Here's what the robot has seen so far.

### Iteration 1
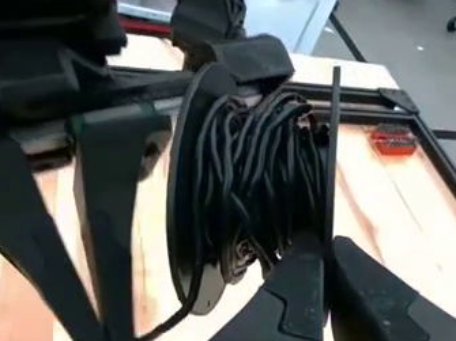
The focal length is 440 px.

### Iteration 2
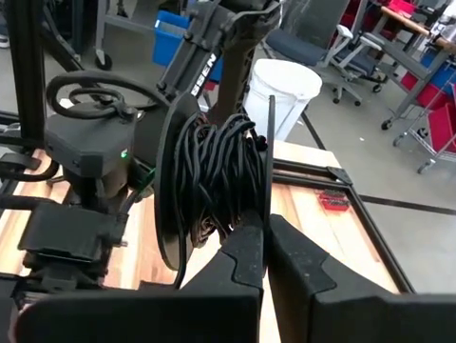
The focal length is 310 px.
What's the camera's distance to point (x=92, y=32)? 96.8 inches, roughly.
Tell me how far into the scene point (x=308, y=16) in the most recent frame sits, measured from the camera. Looks like 111.3 inches.
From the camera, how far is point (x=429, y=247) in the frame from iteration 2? The camera is 82.3 inches from point (x=429, y=247) in the frame from iteration 2.
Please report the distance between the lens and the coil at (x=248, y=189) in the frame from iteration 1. Close to 4.7 inches.
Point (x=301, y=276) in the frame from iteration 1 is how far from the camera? I'd say 3.1 inches.
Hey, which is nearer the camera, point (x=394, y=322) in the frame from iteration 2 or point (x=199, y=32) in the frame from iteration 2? point (x=394, y=322) in the frame from iteration 2
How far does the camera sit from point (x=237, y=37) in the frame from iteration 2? The depth is 15.5 inches.
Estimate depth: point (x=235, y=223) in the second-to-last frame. The depth is 4.7 inches.
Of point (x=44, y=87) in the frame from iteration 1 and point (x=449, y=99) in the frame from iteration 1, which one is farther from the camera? The more distant is point (x=449, y=99) in the frame from iteration 1.
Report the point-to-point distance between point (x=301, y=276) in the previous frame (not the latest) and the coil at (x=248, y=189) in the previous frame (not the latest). Somewhere around 1.7 inches.
